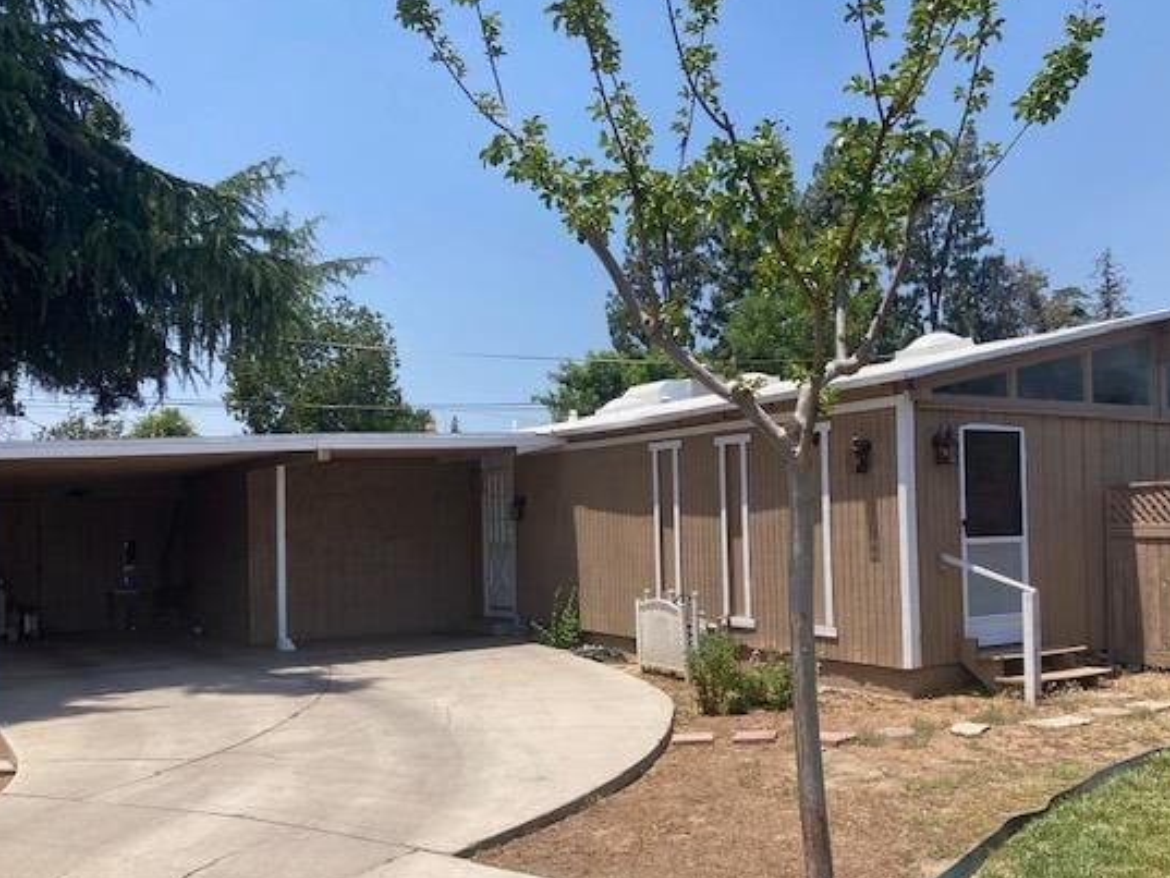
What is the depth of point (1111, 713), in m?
8.945
